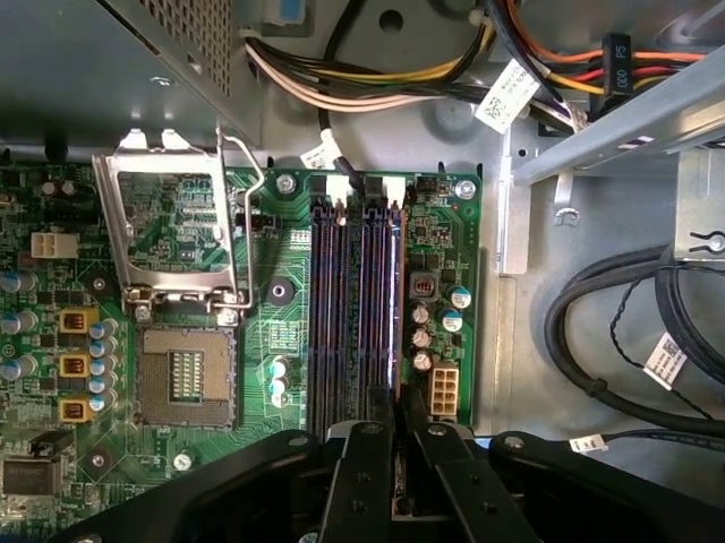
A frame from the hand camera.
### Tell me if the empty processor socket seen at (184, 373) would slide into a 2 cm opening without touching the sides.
No.

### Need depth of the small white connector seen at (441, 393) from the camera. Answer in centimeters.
17.3 cm.

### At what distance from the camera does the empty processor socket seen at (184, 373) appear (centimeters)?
18.3 cm.

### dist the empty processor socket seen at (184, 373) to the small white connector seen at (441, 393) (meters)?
0.104 m.

